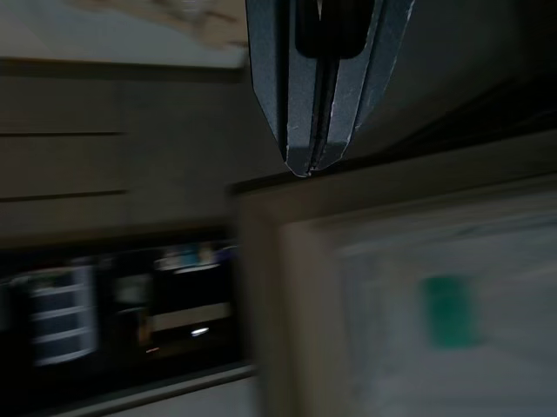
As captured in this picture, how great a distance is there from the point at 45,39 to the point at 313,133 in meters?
1.081

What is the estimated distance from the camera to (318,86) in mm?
74

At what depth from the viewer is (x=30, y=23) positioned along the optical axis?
2.638ft

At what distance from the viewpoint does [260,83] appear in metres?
0.073

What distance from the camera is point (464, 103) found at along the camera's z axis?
0.483 meters

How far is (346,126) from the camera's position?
0.082 metres

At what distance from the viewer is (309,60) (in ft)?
0.227

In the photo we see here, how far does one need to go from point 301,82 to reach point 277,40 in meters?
0.010

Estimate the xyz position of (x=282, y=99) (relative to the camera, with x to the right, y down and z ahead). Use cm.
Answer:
(0.1, -2.5, 7.5)

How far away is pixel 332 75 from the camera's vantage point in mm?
72

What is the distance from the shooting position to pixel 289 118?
0.263ft

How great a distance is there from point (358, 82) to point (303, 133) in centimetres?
1.8

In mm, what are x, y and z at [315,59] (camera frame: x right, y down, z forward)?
(7, -31, 69)

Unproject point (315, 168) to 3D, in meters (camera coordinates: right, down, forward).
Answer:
(0.010, -0.013, 0.097)

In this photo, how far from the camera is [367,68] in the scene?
2.76 inches
